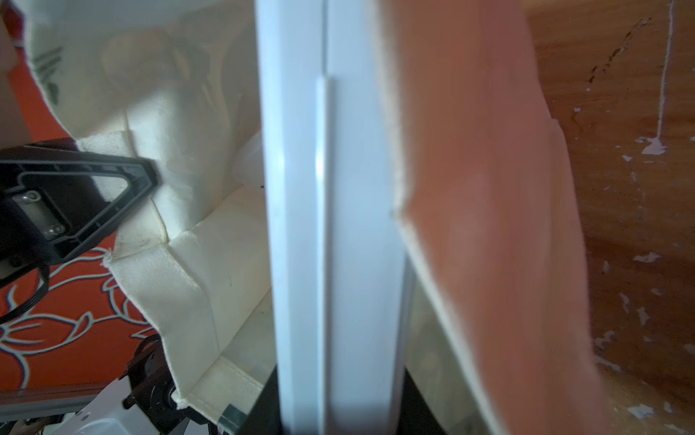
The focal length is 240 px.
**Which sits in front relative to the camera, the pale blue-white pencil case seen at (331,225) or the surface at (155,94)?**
the pale blue-white pencil case seen at (331,225)

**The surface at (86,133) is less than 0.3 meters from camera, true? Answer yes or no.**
yes

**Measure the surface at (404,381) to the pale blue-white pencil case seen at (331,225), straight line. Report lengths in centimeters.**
5.2 centimeters

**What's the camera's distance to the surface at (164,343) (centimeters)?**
15.0 centimeters

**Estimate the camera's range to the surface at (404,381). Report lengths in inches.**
2.7 inches

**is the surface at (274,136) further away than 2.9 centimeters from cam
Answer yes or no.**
yes

